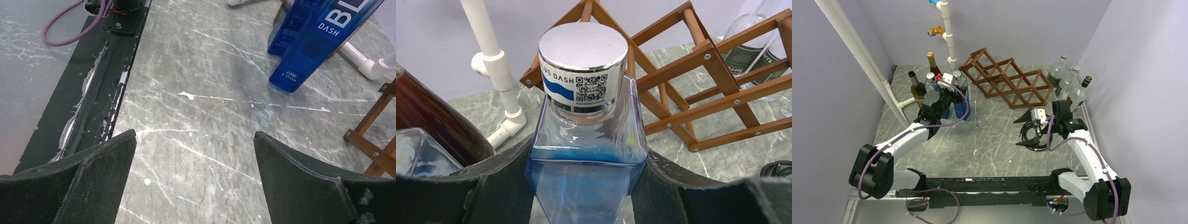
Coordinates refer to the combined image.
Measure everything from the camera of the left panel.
the bottle at (322, 42) left/right from fingers - right by 19.9 centimeters
fingertip plane to the bottle at (322, 42) - 21.1 centimeters
